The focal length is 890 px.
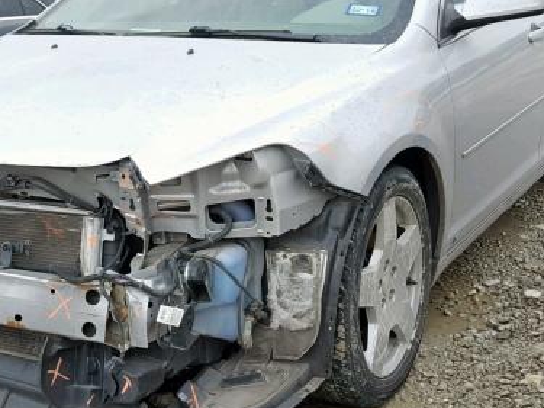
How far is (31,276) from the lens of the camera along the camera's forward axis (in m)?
2.54

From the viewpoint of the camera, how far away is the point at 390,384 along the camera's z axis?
10.2 feet

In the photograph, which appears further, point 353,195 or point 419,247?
point 419,247

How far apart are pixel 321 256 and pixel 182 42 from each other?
3.80 ft

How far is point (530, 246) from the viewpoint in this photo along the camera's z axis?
4670mm

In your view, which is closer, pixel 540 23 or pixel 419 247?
pixel 419 247

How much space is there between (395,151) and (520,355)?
3.62 ft

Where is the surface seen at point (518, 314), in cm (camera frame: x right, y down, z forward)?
(104, 47, 389)

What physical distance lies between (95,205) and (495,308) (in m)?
2.04

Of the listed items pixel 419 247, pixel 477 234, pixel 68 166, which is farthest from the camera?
pixel 477 234

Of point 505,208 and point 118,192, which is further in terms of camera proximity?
point 505,208

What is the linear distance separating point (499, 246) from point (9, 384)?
2.75 meters

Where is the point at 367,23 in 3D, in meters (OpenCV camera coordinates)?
(0.35, -0.66, 3.30)

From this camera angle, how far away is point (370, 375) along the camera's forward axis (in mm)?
2943

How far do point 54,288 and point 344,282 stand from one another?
864 millimetres

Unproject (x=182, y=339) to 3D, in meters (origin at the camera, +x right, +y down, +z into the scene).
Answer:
(-0.25, 0.38, 2.52)

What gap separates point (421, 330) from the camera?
11.0 feet

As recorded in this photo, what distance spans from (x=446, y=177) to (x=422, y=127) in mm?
322

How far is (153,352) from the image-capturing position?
2.62 meters

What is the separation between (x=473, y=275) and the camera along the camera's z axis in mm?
4314

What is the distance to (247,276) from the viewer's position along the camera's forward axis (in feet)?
8.55

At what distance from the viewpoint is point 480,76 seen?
3.61 meters

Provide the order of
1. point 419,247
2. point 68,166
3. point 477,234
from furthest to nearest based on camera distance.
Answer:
point 477,234
point 419,247
point 68,166
